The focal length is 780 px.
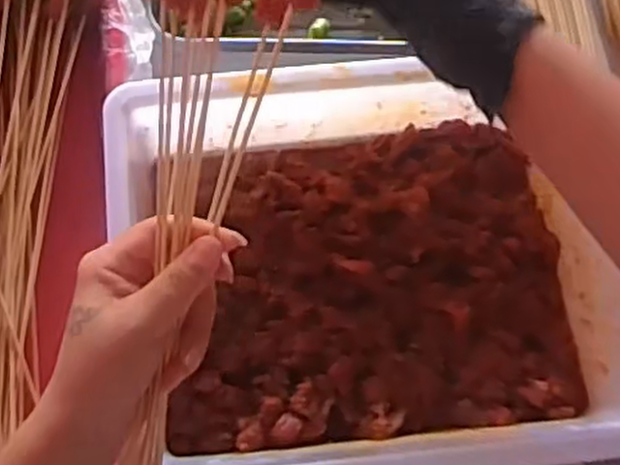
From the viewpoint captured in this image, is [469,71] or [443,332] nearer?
[469,71]

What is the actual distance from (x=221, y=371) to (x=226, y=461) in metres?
0.06

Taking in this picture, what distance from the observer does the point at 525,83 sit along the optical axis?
0.39 m

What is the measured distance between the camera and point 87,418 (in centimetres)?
37.2

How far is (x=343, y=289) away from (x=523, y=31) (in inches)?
8.65

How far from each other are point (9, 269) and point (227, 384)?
0.15 metres

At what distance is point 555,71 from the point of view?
0.39 m

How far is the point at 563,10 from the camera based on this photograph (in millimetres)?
586

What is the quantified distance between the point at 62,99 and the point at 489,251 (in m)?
0.31

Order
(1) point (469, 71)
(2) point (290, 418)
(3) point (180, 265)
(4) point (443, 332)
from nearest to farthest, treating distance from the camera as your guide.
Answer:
(3) point (180, 265), (1) point (469, 71), (2) point (290, 418), (4) point (443, 332)

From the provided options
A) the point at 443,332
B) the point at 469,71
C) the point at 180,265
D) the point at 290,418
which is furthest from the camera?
the point at 443,332

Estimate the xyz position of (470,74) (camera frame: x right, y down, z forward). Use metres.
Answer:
(0.084, -0.085, 0.422)

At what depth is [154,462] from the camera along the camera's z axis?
1.305 feet

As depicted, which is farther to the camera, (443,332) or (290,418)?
(443,332)

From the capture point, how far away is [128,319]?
367mm

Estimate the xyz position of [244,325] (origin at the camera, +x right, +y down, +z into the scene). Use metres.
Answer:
(-0.044, 0.059, 0.509)

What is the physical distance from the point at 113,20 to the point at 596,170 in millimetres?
314

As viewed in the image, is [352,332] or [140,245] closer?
[140,245]

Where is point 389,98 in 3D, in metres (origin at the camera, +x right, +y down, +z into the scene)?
(0.053, -0.092, 0.533)

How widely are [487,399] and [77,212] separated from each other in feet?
0.96

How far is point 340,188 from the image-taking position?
1.768 feet

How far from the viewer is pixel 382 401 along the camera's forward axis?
50.8 cm

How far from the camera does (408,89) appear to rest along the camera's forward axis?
53.4cm
